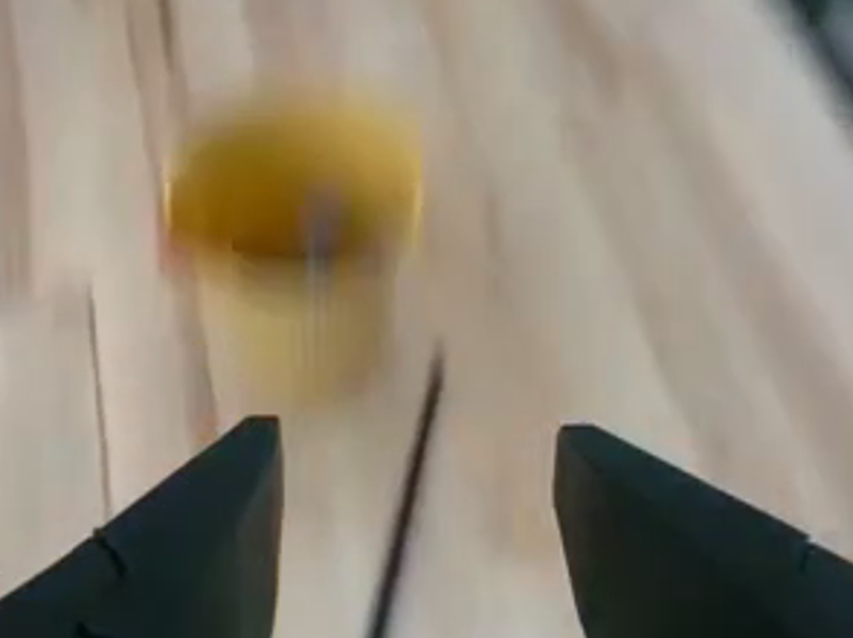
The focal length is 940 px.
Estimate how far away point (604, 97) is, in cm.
46.0
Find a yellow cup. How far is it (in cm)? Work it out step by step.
Position in the image: (300, 181)
Edge pixels: (293, 100), (293, 398)
Size in pixels = 398 - 100 = 298 px
Real size ≈ 11.0 cm
Depth = focal length · real size / size in pixels = 940 · 11.0 / 298 = 34.7 cm
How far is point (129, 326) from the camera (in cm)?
39.3
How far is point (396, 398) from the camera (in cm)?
37.5
